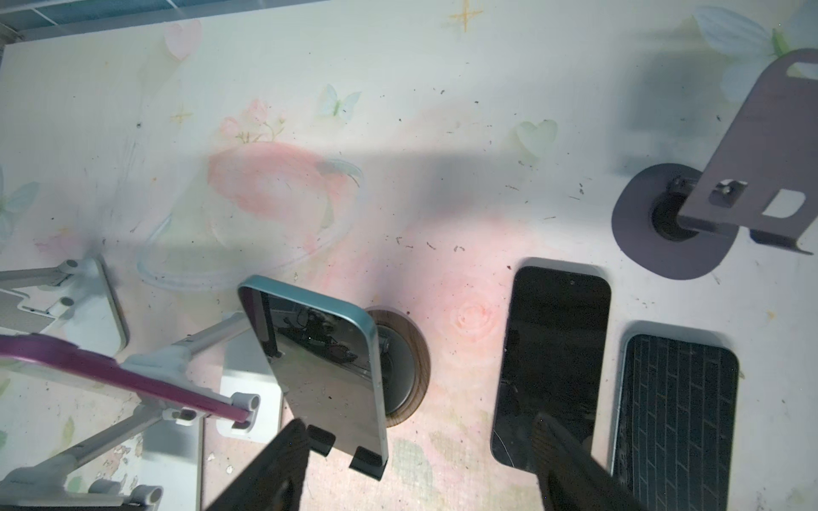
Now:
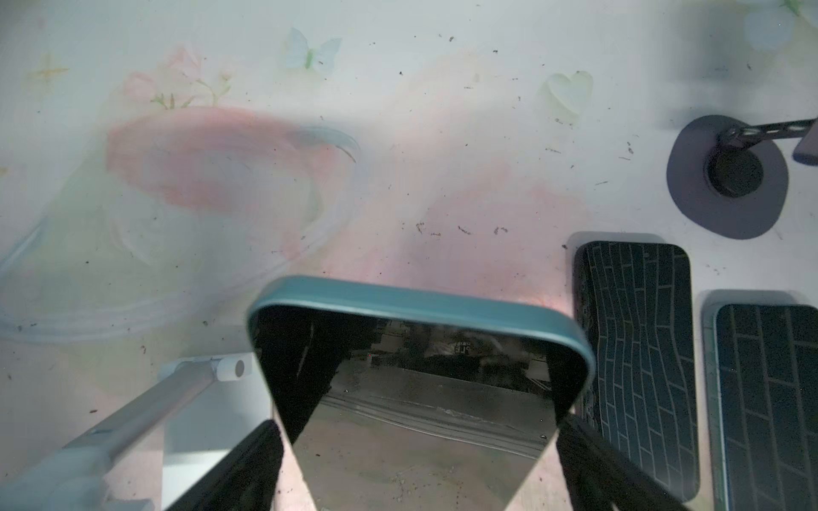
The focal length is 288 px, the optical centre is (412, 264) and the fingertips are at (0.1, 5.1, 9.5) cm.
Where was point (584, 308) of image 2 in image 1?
[512, 318]
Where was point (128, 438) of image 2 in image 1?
[200, 347]
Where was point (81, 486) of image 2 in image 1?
[177, 362]
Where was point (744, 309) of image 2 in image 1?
[653, 340]
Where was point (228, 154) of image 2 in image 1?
[278, 176]
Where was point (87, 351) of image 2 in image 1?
[189, 297]
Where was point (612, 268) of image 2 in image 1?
[538, 288]
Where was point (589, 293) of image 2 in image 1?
[517, 306]
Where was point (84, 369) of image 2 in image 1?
[186, 308]
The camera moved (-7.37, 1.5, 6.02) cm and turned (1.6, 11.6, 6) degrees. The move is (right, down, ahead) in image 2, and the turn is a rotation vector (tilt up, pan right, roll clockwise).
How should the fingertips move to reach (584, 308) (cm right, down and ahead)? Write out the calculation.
Match in image 1: (512, 318)
Lens distortion: small
With the camera's turn undone = (512, 318) rotated by (-1.6, -11.6, -6) degrees = (456, 316)
Disparity in x = 456 − 584 = -128 px
Pixels from centre = 456 − 412 = 44 px
Depth = (focal length × move right − pixels from centre × move ahead) / disparity = (288 × (-7.37) − 44 × 6.02) / (-128) = (-2122.56 − 264.88) / (-128) = -2387.44 / (-128) = 18.7 cm
Right of the camera ≈ 11.2 cm
Down from the camera ≈ 2.6 cm
From the fingertips = (right, down, depth) − fingertips = (11.2, 2.6, 18.7) − (0.1, 5.1, 9.5) = (11.1, -2.5, 9.2) cm
Between the fingers? no
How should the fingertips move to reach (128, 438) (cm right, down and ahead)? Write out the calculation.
Match in image 1: (200, 347)
Lens distortion: small
With the camera's turn undone = (200, 347) rotated by (-1.6, -11.6, -6) degrees = (103, 403)
Disparity in y = 403 − 438 = -35 px
Pixels from centre = 403 − 264 = 139 px
Depth = (focal length × move down − pixels from centre × move ahead) / disparity = (288 × 1.5 − 139 × 6.02) / (-35) = (432 − 836.78) / (-35) = -404.78 / (-35) = 11.6 cm
Right of the camera ≈ -11.5 cm
Down from the camera ≈ 6.5 cm
From the fingertips = (right, down, depth) − fingertips = (-11.5, 6.5, 11.6) − (0.1, 5.1, 9.5) = (-11.6, 1.4, 2.1) cm
Between the fingers? no
